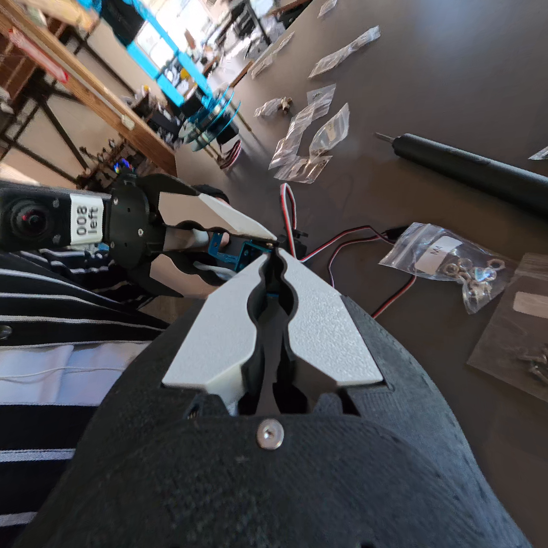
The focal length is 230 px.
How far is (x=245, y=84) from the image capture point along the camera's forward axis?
59.4 centimetres

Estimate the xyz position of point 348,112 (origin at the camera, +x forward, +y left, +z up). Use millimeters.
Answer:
(236, -76, 166)

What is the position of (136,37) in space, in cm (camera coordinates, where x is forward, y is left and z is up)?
(33.2, 19.8, 34.2)

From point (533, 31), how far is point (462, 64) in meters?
0.04

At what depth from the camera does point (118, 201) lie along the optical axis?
199mm

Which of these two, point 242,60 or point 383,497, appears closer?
point 383,497

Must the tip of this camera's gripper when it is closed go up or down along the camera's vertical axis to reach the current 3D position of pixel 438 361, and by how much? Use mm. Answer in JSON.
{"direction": "down", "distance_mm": 58}

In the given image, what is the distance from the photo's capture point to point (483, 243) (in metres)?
0.13

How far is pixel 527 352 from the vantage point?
0.335 feet

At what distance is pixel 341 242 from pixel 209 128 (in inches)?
13.14

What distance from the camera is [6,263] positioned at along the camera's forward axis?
0.733ft

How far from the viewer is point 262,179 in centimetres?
31.5

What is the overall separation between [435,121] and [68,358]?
14.84 inches

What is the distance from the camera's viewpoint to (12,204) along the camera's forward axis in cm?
13.8

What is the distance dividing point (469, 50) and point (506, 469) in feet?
1.02

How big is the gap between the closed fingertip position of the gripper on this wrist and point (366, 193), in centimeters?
10.7

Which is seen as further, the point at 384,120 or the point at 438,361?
the point at 384,120

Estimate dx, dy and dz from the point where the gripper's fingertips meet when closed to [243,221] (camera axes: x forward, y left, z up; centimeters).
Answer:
(0.4, 1.9, 2.3)

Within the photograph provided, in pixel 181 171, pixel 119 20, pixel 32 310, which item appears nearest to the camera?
pixel 32 310

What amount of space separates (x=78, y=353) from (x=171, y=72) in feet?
1.42

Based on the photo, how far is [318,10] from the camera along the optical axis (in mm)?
521

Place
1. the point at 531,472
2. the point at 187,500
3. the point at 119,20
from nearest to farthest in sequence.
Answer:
1. the point at 187,500
2. the point at 531,472
3. the point at 119,20

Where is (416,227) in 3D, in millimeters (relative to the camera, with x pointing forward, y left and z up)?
(149, -92, 30)

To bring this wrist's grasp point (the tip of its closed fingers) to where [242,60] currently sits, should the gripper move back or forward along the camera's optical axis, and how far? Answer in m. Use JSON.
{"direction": "forward", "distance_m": 2.111}

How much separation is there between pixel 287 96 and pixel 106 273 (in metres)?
0.41

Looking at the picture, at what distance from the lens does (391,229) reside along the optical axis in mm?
162

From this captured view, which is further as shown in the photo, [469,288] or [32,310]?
[32,310]
